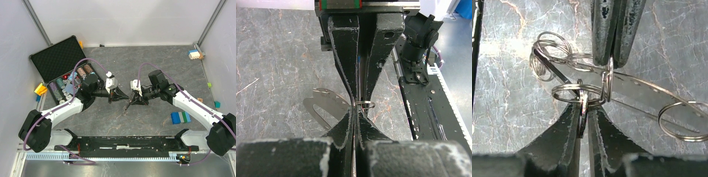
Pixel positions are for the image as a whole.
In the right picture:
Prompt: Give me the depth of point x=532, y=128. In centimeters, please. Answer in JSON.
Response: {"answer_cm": 30.5}

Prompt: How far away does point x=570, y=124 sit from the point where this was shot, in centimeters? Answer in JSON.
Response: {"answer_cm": 10.8}

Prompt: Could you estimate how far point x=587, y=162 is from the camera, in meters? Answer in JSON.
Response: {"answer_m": 0.299}

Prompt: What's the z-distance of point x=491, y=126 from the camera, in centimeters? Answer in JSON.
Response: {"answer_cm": 30.7}

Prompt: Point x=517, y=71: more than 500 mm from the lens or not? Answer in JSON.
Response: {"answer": false}

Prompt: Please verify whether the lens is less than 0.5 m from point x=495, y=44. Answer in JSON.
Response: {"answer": true}

